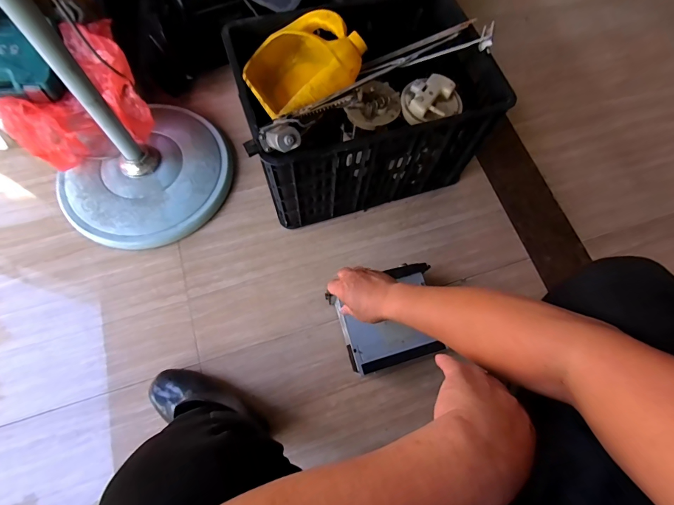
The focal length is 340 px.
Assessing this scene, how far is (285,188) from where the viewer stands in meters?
0.663

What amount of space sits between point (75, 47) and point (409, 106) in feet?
2.539

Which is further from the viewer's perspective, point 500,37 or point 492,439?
point 500,37

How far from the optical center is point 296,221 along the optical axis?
0.814 m

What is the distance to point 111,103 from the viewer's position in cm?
71.1

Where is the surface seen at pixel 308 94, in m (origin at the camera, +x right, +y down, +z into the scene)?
(-0.053, -0.299, 0.649)

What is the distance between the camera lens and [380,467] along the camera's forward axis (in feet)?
0.678

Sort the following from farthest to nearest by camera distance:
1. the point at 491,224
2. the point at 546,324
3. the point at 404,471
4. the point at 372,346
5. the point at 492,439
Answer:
the point at 491,224
the point at 372,346
the point at 546,324
the point at 492,439
the point at 404,471

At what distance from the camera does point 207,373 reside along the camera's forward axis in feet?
2.302

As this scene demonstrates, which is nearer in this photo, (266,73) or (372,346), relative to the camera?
(372,346)

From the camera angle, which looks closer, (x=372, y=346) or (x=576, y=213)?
(x=372, y=346)

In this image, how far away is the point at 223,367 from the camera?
0.710 meters

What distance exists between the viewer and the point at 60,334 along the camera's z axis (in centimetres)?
75.2

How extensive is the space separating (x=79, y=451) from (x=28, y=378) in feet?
0.631

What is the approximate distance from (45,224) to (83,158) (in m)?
0.188

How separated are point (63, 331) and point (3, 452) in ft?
0.747

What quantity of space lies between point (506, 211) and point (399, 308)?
0.604 meters

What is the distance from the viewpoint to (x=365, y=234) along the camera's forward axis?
0.835 meters

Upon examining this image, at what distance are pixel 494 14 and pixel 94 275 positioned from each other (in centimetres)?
136.1

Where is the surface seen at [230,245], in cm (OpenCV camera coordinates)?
(-24.9, -1.7, 81.1)

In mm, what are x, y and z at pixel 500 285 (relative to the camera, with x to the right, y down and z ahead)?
(395, 80, 814)

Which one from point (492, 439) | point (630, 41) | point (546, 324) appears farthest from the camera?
point (630, 41)

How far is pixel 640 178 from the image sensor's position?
3.074 feet
